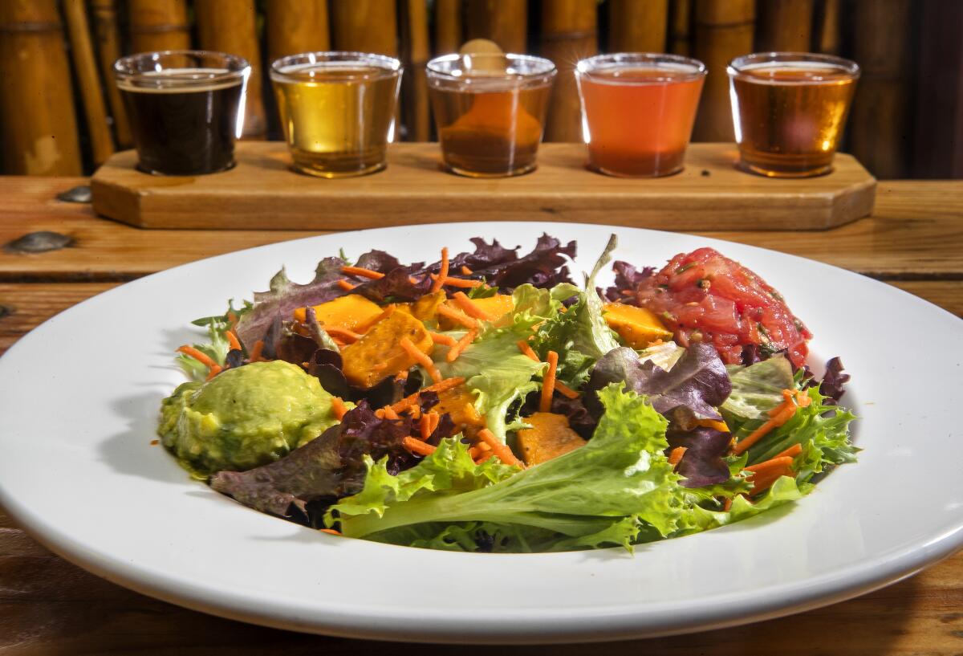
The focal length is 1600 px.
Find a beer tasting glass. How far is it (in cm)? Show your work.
Location: (639, 111)
Opposite edges: (617, 175), (656, 54)
Apparent size = sqrt((656 - 617)^2 + (175 - 54)^2) = 127 px
Physical size: about 6.7 cm
Depth = focal length * physical size / apparent size = 1600 * 6.7 / 127 = 84.4 cm
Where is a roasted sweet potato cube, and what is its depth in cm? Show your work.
Location: (384, 350)
Opposite edges: (345, 376), (423, 323)
Apparent size = sqrt((423 - 345)^2 + (376 - 323)^2) = 94 px
Physical size: about 3.3 cm
Depth = focal length * physical size / apparent size = 1600 * 3.3 / 94 = 56.2 cm
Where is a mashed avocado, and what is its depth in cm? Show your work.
Location: (245, 416)
Opposite edges: (162, 438), (329, 397)
Apparent size = sqrt((329 - 162)^2 + (438 - 397)^2) = 172 px
Physical size: about 5.8 cm
Depth = focal length * physical size / apparent size = 1600 * 5.8 / 172 = 54.0 cm
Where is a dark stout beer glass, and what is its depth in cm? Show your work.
Location: (184, 109)
Opposite edges: (154, 52), (216, 172)
Apparent size = sqrt((216 - 154)^2 + (172 - 52)^2) = 135 px
Physical size: about 7.0 cm
Depth = focal length * physical size / apparent size = 1600 * 7.0 / 135 = 83.0 cm
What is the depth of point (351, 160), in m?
0.842
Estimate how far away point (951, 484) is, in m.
0.503
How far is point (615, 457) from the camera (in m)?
0.507
